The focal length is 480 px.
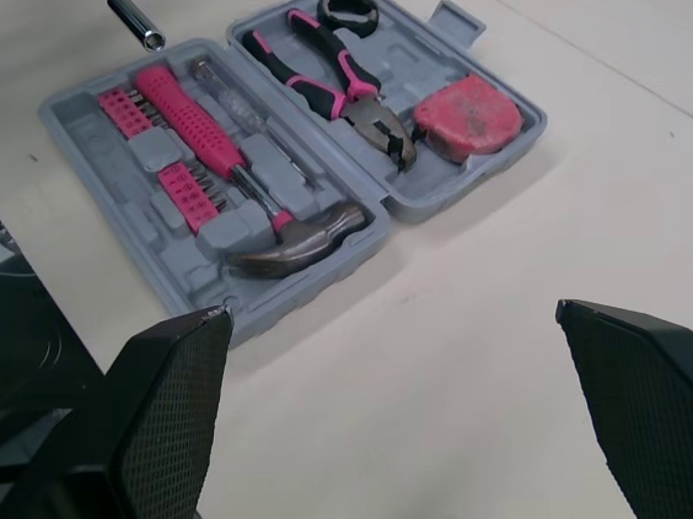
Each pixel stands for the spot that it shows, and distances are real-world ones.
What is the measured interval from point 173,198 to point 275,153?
0.063m

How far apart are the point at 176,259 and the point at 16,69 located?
8.55 inches

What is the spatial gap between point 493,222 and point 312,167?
11.0cm

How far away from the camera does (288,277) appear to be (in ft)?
0.797

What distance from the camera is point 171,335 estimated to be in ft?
0.255

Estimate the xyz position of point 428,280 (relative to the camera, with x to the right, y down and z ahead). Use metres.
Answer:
(0.044, 0.011, 0.264)

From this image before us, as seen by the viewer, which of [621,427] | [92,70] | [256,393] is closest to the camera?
[621,427]

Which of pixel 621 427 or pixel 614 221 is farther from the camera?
pixel 614 221

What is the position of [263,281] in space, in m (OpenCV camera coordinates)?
(-0.042, 0.011, 0.250)

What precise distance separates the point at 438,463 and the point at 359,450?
0.036 m

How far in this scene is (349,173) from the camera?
0.279 m

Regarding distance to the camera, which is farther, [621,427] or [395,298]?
[395,298]

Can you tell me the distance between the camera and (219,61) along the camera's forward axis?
0.326 m

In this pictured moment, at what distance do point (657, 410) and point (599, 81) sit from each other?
14.29 inches

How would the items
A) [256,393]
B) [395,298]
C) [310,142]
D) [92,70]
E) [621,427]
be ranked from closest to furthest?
[621,427], [256,393], [395,298], [310,142], [92,70]

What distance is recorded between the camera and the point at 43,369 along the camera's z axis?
16.09 inches

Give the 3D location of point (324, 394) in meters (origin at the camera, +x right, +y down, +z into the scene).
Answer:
(-0.010, 0.064, 0.228)

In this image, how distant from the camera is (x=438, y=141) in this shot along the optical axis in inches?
11.75

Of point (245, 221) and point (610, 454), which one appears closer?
point (610, 454)

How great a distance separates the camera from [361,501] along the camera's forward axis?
20.5 cm

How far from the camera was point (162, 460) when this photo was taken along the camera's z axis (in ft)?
0.215

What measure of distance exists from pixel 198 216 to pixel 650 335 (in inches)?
9.03

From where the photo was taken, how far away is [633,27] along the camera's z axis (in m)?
0.408
